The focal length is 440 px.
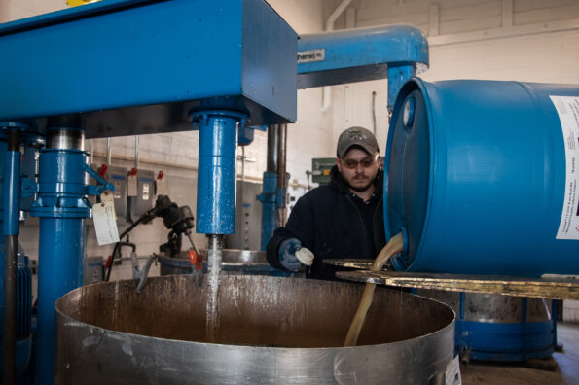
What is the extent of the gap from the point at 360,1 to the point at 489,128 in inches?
238

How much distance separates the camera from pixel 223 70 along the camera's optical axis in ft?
2.63

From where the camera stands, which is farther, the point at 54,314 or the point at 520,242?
the point at 54,314

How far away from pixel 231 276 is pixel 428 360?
1.82ft

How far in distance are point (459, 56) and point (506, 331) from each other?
12.0 ft

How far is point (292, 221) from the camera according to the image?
1.97 metres

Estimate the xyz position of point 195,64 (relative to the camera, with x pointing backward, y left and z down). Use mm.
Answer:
(-836, 181, -244)

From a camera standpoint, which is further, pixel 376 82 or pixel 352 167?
pixel 376 82

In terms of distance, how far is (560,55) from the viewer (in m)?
5.32

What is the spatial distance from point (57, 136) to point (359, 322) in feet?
2.91

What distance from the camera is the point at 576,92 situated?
0.86m

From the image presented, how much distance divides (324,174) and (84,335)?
4332 millimetres

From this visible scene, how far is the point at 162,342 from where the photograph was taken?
0.56 m

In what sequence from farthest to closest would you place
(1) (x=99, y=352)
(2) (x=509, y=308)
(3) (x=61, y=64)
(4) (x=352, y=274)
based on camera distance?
(2) (x=509, y=308) → (3) (x=61, y=64) → (4) (x=352, y=274) → (1) (x=99, y=352)

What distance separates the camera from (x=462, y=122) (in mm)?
820

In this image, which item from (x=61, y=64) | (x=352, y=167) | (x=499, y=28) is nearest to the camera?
(x=61, y=64)

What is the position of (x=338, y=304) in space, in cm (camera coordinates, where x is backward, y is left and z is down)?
(-108, -12, 27)

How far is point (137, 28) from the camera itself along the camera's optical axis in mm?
902

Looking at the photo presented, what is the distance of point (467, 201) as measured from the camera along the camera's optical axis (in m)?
0.80

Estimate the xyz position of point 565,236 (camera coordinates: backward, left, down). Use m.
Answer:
(-0.79, -0.47, 0.08)

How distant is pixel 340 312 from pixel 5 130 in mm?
1011

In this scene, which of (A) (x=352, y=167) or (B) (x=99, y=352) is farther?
(A) (x=352, y=167)

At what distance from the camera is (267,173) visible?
10.4 ft
